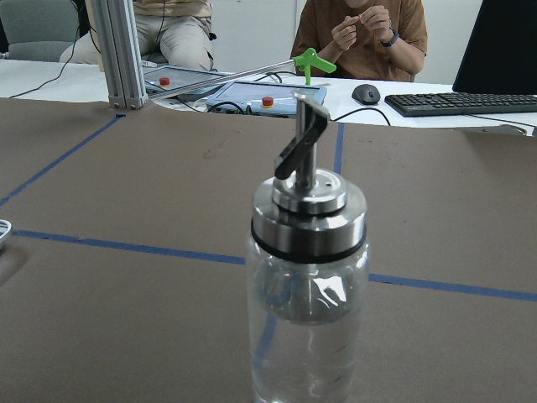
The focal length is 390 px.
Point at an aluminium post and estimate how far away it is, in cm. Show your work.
Pixel: (122, 50)
Edge pixels: (101, 57), (139, 51)
Size in pixels = √((139 − 101)² + (57 − 51)²) = 38 px
Real size ≈ 6.8 cm
Distance = focal length × real size ÷ size in pixels = 390 × 6.8 ÷ 38 = 69.8 cm
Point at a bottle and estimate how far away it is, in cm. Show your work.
Pixel: (306, 286)
Edge pixels: (247, 247), (368, 247)
Size in pixels = 368 − 247 = 121 px
Real size ≈ 5.5 cm
Distance = focal length × real size ÷ size in pixels = 390 × 5.5 ÷ 121 = 17.7 cm
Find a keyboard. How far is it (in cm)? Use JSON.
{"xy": [471, 102], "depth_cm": 107.2}
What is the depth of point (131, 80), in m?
0.70
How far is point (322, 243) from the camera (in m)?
0.16
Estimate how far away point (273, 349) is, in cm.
18.9
